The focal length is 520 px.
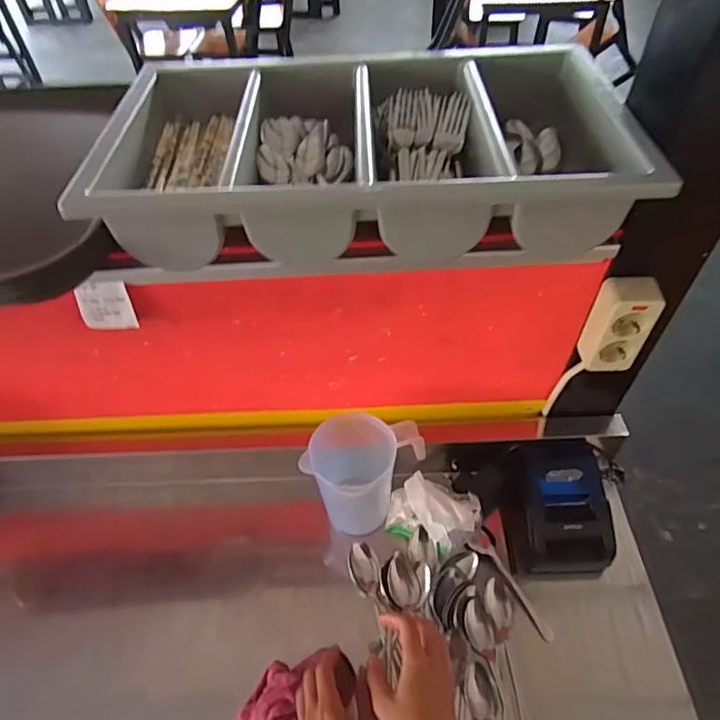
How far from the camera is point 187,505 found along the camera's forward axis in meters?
0.84

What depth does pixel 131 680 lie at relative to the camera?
2.160 feet

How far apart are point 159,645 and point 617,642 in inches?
23.86

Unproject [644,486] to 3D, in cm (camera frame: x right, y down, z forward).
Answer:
(94.7, 42.0, 173.5)

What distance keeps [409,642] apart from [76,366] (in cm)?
52.1

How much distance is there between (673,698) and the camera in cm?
63.8

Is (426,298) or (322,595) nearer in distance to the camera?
(426,298)

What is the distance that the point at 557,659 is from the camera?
69.7 centimetres

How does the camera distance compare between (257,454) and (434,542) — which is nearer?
(434,542)

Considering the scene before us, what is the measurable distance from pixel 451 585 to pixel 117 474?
0.57m

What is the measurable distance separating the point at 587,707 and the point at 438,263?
1.961 ft

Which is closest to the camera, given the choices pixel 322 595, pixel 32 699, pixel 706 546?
pixel 32 699

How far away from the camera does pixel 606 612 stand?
712mm

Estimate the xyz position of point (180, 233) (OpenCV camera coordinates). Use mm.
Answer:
(-162, -114, 470)

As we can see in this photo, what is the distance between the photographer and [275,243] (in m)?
0.48

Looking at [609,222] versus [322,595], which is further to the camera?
[322,595]

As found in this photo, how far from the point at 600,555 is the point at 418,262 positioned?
1.519 feet

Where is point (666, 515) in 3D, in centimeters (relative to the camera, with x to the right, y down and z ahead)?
(99.1, 50.2, 168.8)

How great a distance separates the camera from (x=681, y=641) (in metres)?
1.46

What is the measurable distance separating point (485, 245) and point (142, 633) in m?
0.65

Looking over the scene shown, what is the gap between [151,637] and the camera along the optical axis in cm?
69.3

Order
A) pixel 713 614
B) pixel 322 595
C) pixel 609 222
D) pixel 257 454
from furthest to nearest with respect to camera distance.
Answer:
pixel 713 614, pixel 257 454, pixel 322 595, pixel 609 222

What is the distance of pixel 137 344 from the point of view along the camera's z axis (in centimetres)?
64.4
